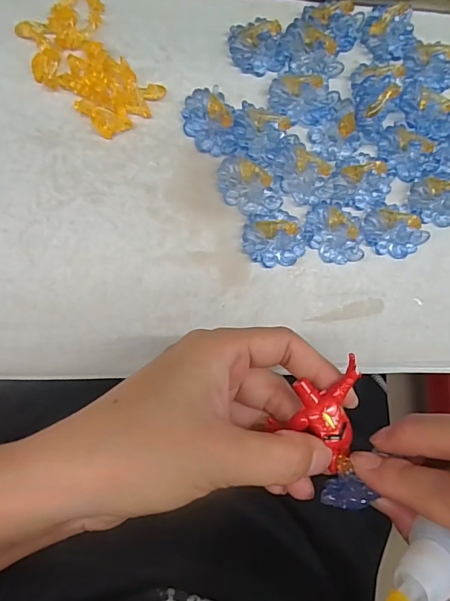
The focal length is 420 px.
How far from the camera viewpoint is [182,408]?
0.148 metres

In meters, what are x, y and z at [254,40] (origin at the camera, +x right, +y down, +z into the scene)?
(0.017, -0.146, 0.237)

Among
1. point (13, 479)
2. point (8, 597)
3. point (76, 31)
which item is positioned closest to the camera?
point (13, 479)

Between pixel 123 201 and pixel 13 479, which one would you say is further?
pixel 123 201

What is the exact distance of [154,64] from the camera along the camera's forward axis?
0.768 ft

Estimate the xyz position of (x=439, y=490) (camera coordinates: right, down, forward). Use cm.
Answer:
(7.0, 6.2, 13.8)

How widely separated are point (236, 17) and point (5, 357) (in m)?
0.226

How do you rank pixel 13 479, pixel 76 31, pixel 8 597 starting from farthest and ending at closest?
pixel 76 31 > pixel 8 597 > pixel 13 479

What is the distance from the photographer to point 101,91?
0.219 m

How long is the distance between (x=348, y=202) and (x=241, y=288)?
3.19 inches

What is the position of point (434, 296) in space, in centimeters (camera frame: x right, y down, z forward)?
(12.3, -0.3, 24.7)

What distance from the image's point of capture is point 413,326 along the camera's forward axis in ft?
0.801

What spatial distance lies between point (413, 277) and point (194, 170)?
14.1cm

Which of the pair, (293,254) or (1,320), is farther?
(293,254)

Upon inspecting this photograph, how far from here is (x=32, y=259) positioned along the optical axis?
21.4cm

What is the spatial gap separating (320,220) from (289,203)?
2.0 centimetres

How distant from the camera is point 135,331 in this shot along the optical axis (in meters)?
0.217

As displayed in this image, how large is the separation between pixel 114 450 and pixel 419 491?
0.339 feet

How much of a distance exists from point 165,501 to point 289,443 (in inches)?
1.88

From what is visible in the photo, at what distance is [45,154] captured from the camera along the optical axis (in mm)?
219

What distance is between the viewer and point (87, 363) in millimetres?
213

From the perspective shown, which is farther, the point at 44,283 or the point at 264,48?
the point at 264,48

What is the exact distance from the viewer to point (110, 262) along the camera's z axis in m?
0.220
